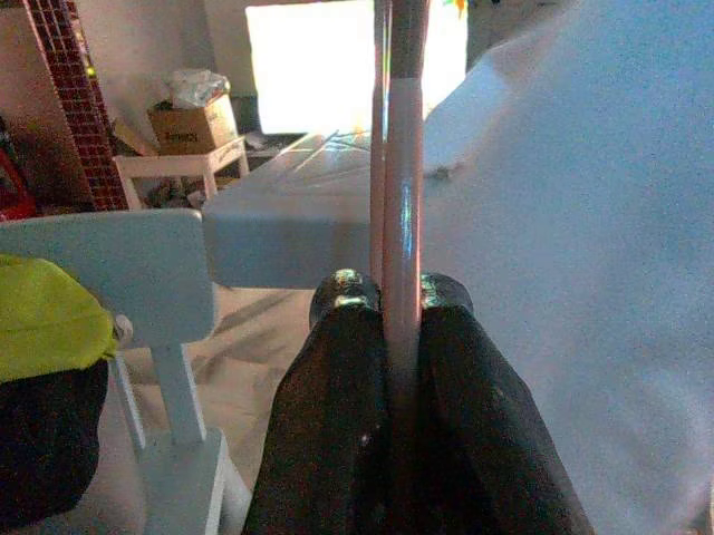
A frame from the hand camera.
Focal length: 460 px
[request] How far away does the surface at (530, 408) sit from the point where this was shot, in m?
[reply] about 0.061 meters
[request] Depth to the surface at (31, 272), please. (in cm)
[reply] about 38.0 centimeters
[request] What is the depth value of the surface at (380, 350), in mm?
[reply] about 68 millimeters
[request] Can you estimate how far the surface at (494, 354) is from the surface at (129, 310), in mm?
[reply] about 590 millimeters
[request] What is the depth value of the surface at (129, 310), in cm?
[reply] about 56.6 centimeters
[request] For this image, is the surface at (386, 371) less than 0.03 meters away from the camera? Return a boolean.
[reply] false
